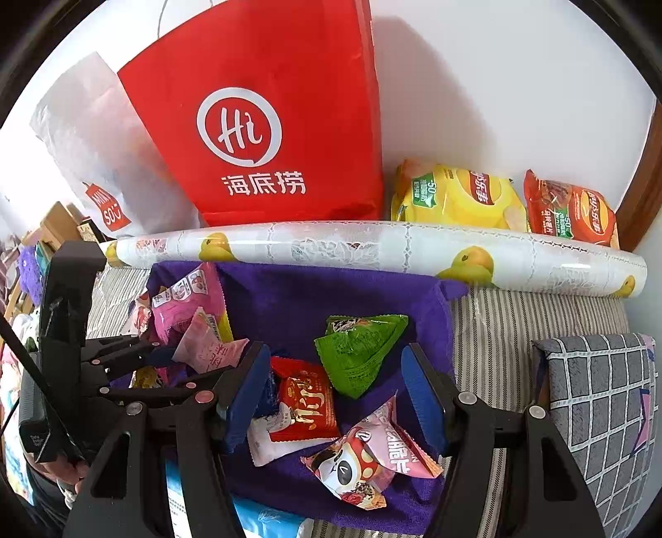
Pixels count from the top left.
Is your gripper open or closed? It is open, with a gap between the two blue pads.
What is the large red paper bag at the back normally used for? Carrying shopping or takeaway food
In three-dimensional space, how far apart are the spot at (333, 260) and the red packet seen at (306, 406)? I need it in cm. 12.3 centimeters
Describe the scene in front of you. Several colourful snack packets sit on a purple cloth, with a long patterned roll lying behind them. A red paper bag, a white plastic bag and two more snack packets stand against the white wall at the back. A grey checked cloth is on the right, and black gripper parts with blue pads reach in from the bottom and left.
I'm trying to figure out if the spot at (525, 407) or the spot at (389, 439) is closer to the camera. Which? the spot at (389, 439)
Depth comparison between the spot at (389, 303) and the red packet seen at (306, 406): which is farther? the spot at (389, 303)
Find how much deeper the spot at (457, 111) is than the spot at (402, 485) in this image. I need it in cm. 9.7 centimeters
